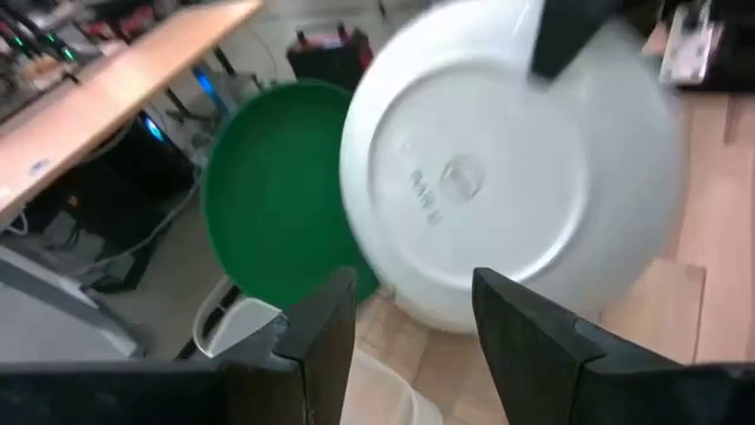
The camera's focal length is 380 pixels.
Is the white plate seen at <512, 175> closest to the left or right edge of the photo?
right
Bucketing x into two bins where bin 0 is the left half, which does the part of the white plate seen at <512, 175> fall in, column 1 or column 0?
column 1
